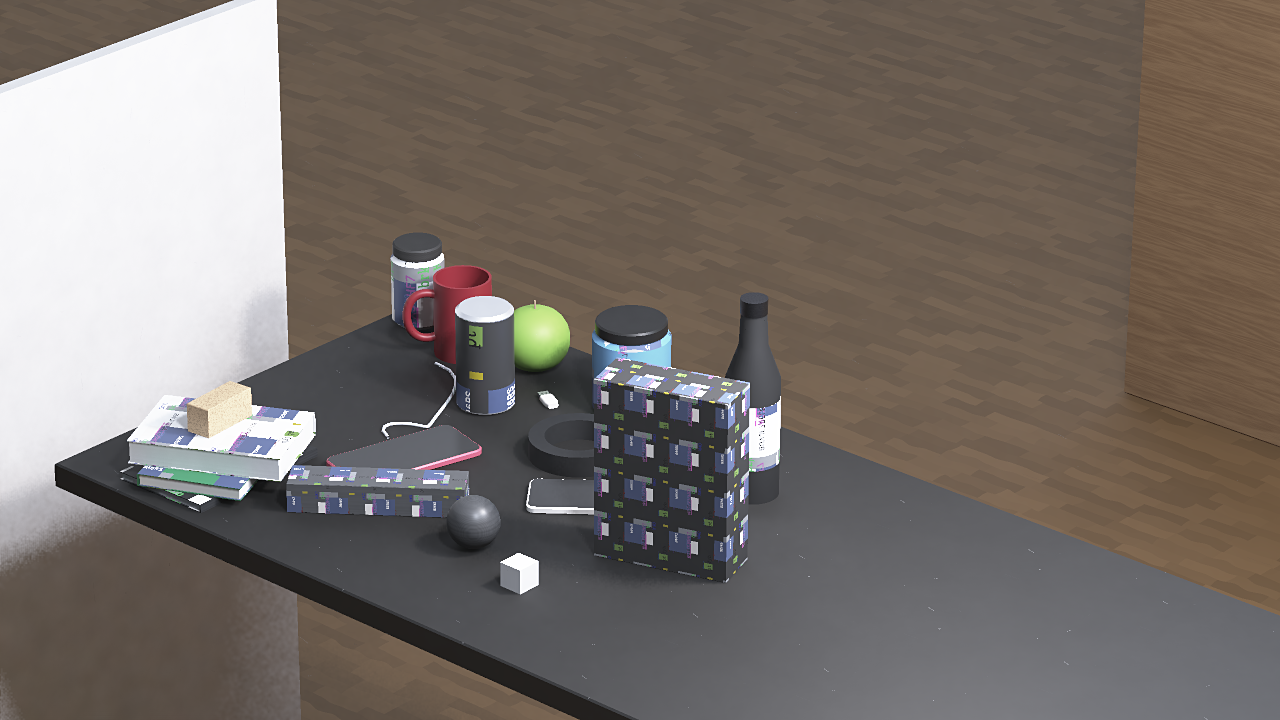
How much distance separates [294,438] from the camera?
4.817 m

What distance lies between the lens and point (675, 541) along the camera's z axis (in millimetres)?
4633

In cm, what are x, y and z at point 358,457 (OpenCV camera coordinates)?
(-30.9, 10.7, 487.4)

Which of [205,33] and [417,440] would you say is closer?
[417,440]

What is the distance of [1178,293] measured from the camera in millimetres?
6616

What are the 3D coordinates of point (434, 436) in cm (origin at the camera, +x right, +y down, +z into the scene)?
(-22.8, 8.5, 492.1)

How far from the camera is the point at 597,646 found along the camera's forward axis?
177.34 inches

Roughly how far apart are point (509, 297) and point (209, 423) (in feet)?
7.474

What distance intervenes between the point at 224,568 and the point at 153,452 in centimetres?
75.3

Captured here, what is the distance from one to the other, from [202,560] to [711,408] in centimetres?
115.8

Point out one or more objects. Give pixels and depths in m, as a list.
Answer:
- bottle (762, 397): 4.738 m

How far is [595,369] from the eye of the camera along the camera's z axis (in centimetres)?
496.5

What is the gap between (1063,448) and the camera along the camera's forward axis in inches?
259.08

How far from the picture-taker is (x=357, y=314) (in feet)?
22.984

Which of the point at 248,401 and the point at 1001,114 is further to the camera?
the point at 1001,114

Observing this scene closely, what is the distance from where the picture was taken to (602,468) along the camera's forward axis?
4635mm

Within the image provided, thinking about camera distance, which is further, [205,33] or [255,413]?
[205,33]

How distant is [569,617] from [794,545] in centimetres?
28.5
